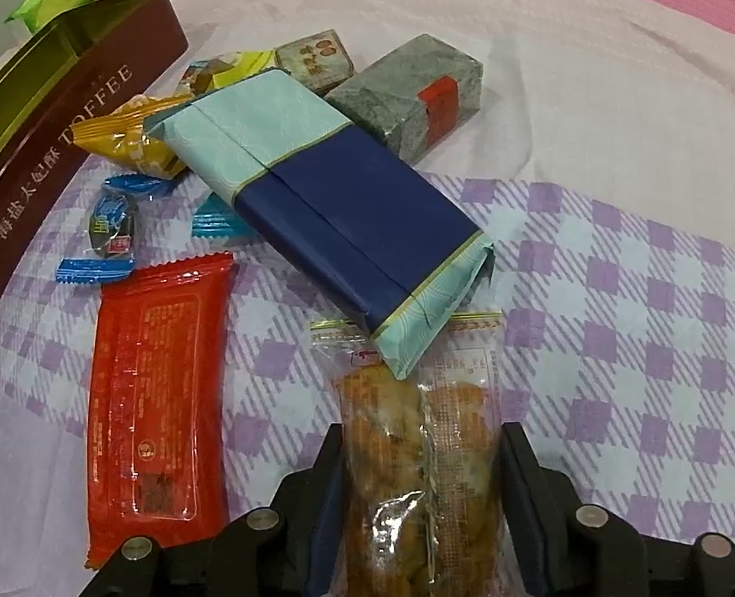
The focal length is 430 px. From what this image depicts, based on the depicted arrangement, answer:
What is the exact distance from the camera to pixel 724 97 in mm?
153

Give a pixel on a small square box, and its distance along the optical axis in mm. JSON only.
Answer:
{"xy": [320, 59], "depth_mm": 148}

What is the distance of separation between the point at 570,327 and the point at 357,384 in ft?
0.198

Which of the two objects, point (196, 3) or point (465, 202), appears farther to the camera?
point (196, 3)

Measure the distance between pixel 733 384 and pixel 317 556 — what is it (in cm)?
12.6

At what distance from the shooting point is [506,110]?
0.501 ft

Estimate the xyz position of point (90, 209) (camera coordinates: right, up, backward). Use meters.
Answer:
(-0.123, 0.040, -0.161)

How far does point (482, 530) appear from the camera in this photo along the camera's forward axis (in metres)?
0.087

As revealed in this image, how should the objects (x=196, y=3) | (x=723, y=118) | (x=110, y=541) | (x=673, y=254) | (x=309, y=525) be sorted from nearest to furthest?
(x=309, y=525) < (x=110, y=541) < (x=673, y=254) < (x=723, y=118) < (x=196, y=3)

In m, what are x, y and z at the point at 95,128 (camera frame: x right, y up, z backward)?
(-0.107, 0.066, -0.135)

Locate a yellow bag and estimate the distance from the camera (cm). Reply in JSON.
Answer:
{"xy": [133, 140], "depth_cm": 13.3}

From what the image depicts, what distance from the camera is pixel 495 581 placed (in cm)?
8.2

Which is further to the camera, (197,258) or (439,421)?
(197,258)

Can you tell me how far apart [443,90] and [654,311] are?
97 mm

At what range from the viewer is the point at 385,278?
0.090 metres

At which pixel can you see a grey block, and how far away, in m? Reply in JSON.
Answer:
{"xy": [408, 94], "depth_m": 0.128}

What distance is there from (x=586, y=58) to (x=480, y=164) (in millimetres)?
101

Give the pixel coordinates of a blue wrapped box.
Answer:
[327, 200]

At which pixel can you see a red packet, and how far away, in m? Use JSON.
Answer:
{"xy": [162, 403], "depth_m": 0.112}

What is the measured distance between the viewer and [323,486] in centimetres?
8.6

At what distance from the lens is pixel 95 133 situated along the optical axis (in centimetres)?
13.5

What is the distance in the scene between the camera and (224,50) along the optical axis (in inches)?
8.03
